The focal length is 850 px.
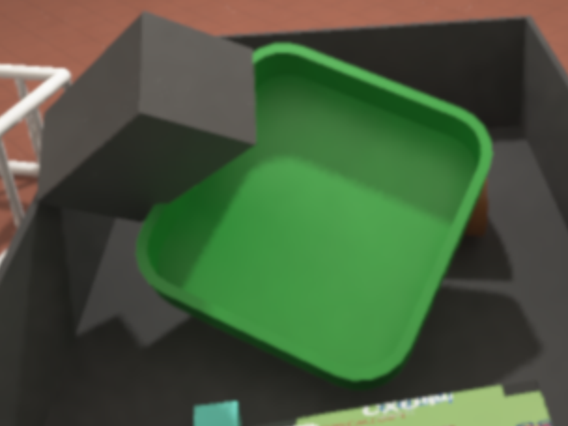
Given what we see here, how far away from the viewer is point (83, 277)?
0.675 meters

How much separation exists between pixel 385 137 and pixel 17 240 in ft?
0.881

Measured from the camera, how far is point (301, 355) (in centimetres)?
55.2

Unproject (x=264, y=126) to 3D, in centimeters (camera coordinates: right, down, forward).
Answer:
(-1.5, -6.6, 65.3)

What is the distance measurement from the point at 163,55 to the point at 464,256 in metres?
0.309

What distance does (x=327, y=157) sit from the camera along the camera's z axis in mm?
638

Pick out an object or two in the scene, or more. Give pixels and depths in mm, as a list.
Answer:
- box (148, 120): 488 mm
- tray (324, 219): 620 mm

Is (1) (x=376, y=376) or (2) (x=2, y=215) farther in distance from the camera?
(2) (x=2, y=215)

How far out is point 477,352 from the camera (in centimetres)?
59.4

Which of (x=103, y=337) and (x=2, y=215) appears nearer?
(x=103, y=337)

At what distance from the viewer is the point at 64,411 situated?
1.933 feet

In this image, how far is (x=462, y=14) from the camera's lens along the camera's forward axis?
1.124m

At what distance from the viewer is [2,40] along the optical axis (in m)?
1.177

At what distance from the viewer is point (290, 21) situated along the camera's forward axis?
3.774 feet

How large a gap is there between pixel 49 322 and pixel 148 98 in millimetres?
195

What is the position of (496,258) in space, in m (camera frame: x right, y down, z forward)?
(0.169, 0.037, 0.677)

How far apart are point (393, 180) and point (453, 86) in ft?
0.792
